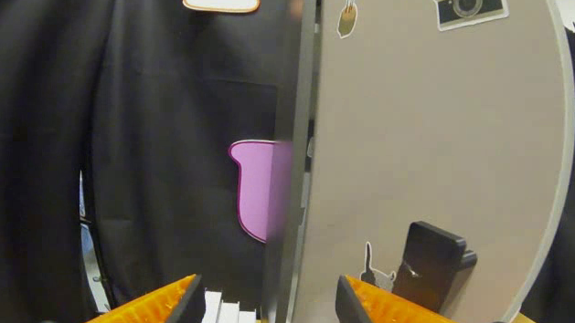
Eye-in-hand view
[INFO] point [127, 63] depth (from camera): 56 cm.
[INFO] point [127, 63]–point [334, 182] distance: 57 cm.
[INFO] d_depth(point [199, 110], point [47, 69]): 27 cm.
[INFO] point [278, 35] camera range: 61 cm.
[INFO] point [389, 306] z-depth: 11 cm.
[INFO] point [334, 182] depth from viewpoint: 26 cm.
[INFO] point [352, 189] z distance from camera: 22 cm.
